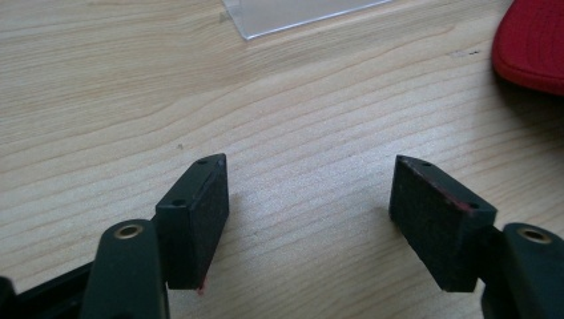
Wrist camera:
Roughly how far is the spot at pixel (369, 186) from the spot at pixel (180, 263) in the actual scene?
Roughly 115 millimetres.
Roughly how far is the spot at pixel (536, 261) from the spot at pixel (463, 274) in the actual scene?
Roughly 21 millimetres.
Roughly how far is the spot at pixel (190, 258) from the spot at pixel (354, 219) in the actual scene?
Roughly 100 millimetres.
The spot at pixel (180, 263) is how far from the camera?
About 76 millimetres from the camera.
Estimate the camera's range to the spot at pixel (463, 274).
That's 79 millimetres.
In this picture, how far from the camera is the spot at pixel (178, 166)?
157 millimetres.
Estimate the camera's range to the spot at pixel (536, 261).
Somewhere near 61 millimetres.
